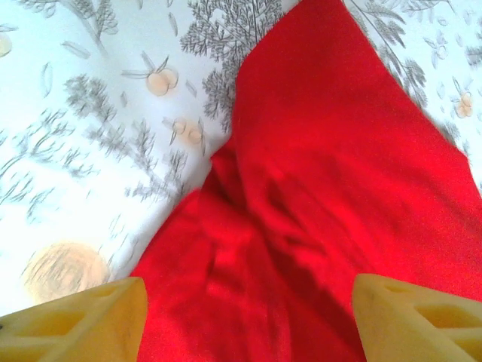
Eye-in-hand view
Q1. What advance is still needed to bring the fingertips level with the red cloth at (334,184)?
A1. 8 cm.

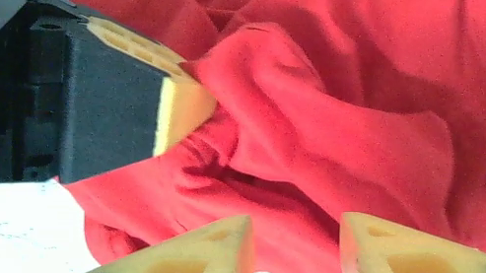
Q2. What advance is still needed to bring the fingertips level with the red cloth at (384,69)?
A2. 12 cm.

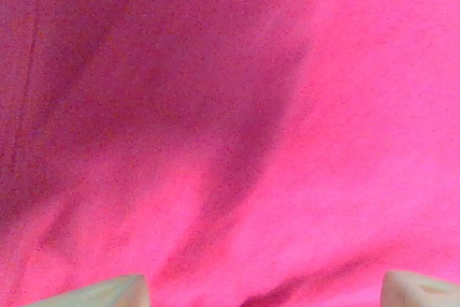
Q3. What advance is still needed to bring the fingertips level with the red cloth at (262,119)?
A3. 7 cm.

